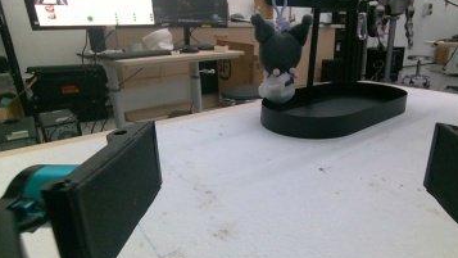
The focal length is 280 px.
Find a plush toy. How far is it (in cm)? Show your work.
Position in the image: (281, 44)
Endpoints: (278, 102), (280, 31)
Size in the image = √((280 - 278)² + (102 - 31)²) = 71 px
True size ≈ 10.4 cm
Distance = focal length · true size / size in the image = 280 · 10.4 / 71 = 41.0 cm
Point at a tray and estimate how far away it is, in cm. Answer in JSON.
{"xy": [353, 103], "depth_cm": 54.2}
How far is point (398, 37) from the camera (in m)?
3.84
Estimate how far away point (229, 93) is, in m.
1.48
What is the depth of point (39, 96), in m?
2.22
